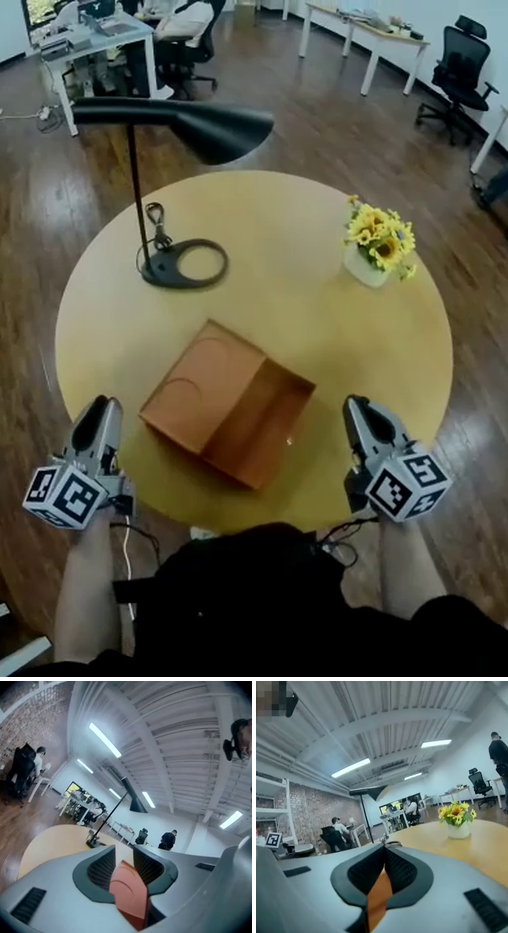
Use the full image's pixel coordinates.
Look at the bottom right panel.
larger camera distance the spot at x=328, y=813 or the spot at x=335, y=847: the spot at x=328, y=813
larger camera distance the spot at x=410, y=734 or the spot at x=430, y=850: the spot at x=410, y=734
larger camera distance the spot at x=382, y=731 or the spot at x=321, y=800: the spot at x=321, y=800
camera-to-spot at x=340, y=758 distance: 7.5 feet
the spot at x=410, y=734 distance from the spot at x=335, y=847: 12.2 feet
